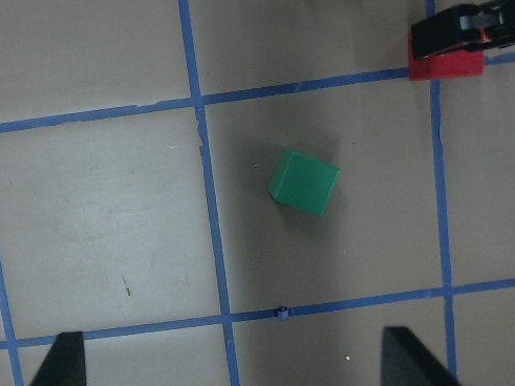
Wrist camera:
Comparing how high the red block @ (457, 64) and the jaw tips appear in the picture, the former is higher.
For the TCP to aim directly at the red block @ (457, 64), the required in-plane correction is 23 centimeters right and 12 centimeters up.
